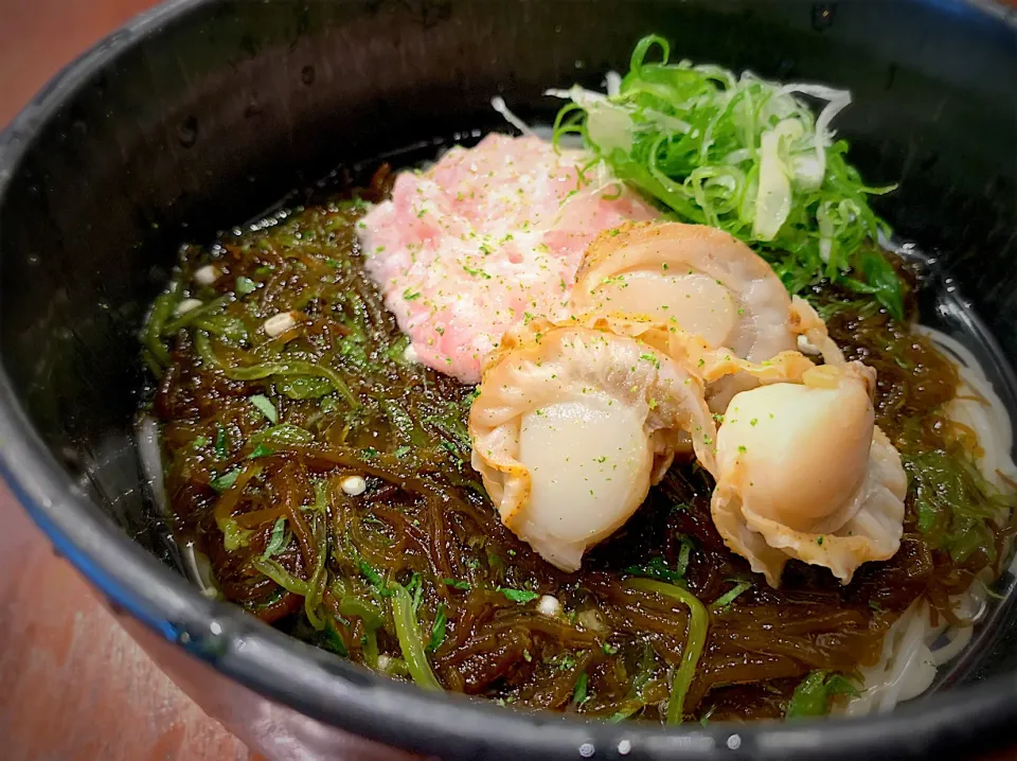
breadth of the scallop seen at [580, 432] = 1.6 inches.
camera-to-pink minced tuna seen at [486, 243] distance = 9.7 inches.
